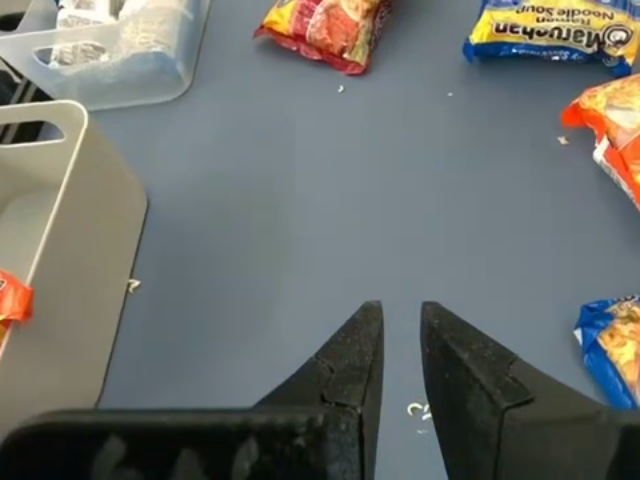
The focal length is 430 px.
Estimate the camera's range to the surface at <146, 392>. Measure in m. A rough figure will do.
0.27 meters
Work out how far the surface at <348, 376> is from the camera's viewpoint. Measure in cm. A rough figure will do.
7 centimeters
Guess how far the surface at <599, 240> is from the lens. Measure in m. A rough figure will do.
0.25 meters
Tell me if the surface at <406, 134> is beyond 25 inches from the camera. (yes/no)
No
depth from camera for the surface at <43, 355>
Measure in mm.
227 millimeters
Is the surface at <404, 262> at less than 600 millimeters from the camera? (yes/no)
Yes
